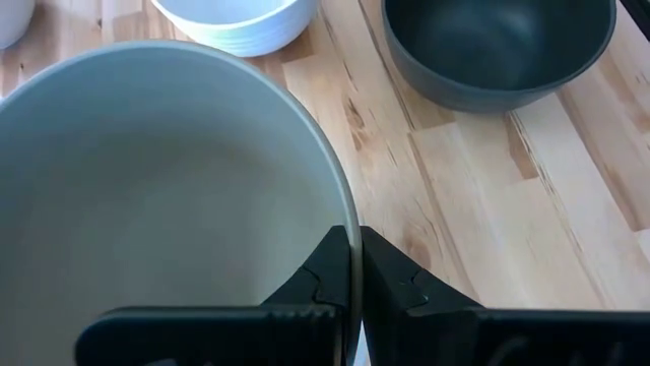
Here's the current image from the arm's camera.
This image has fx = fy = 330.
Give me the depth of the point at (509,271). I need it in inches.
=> 9.5 inches
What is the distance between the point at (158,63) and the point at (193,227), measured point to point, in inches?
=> 2.6 inches
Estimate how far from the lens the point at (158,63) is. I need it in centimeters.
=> 11.1 centimeters
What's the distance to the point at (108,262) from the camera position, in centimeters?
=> 13.5 centimeters
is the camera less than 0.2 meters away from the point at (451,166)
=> No
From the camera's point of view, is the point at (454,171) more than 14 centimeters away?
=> Yes
